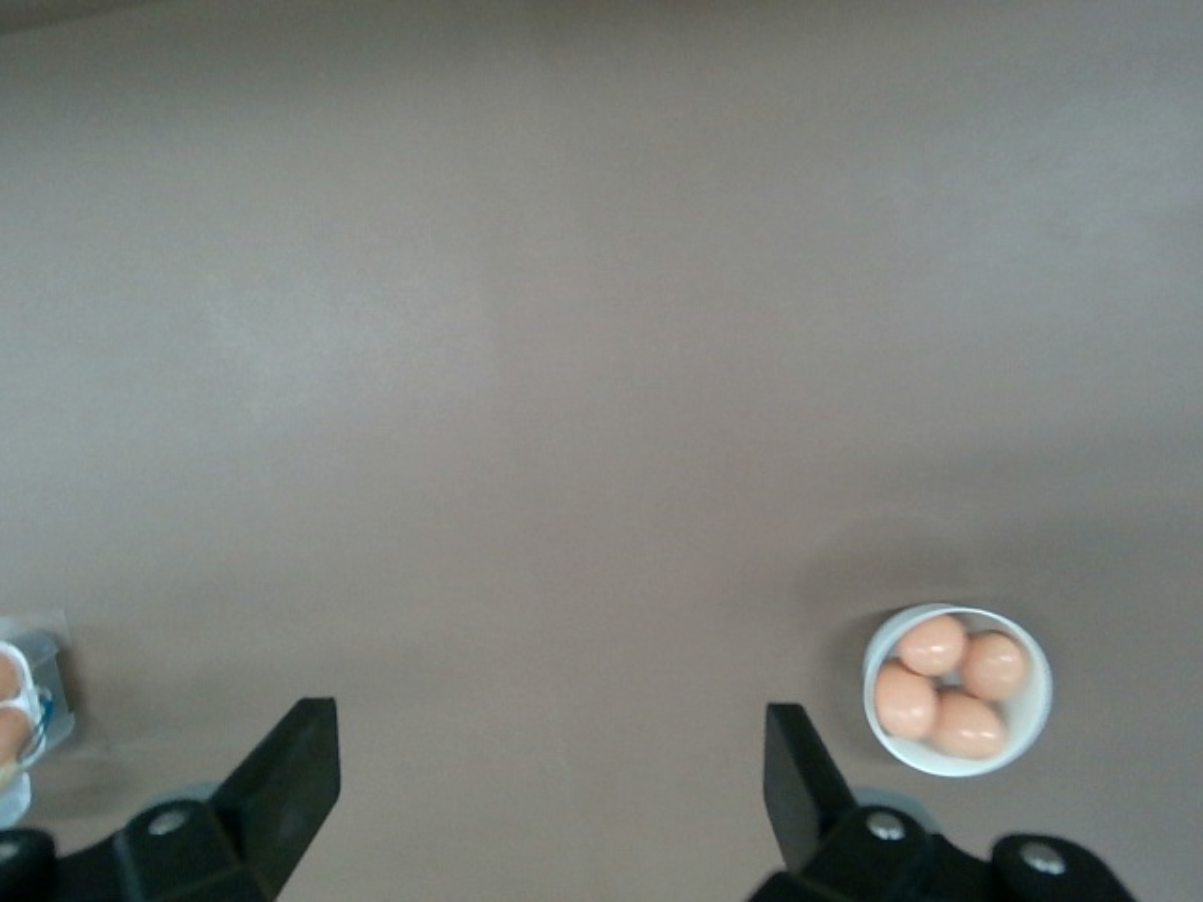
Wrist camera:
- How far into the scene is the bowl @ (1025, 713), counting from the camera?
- 48.2 centimetres
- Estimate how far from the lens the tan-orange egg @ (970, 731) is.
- 47.1 centimetres
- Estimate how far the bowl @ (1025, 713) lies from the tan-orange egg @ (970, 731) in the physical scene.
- 4.4 centimetres
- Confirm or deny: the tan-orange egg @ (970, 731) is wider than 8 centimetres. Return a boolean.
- false
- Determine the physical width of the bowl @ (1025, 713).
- 12.2 centimetres
